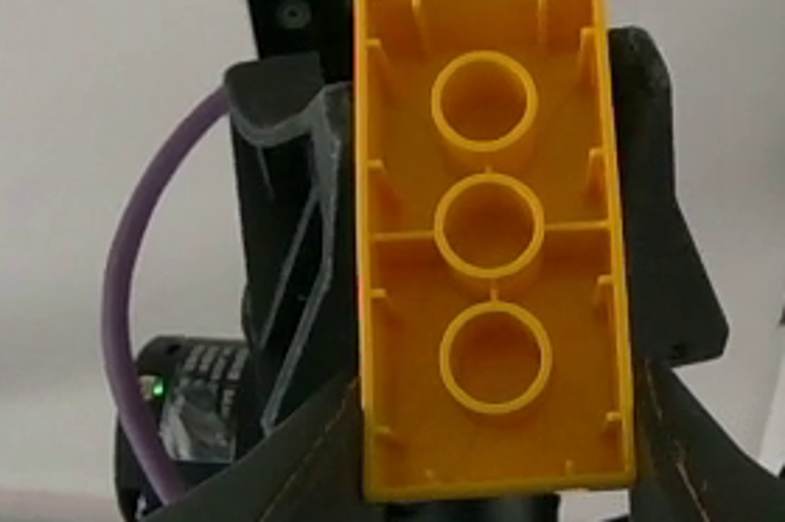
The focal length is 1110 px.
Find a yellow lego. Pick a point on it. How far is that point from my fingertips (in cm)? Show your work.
Where the fingertips would meet: at (510, 381), depth ≈ 14.9 cm
Yellow lego: at (492, 237), depth ≈ 13.2 cm
Ahead = object depth - fingertip depth = 13.2 - 14.9 = -1.7 cm
Right of the fingertips ≈ -0.2 cm
Down from the fingertips ≈ -1.9 cm
Total distance = sqrt(ahead^2 + right^2 + down^2) = sqrt((-1.7)^2 + (-0.2)^2 + (-1.9)^2) = 2.6 cm
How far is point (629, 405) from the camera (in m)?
0.13
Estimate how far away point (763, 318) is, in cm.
74.2
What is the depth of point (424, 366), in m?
0.13
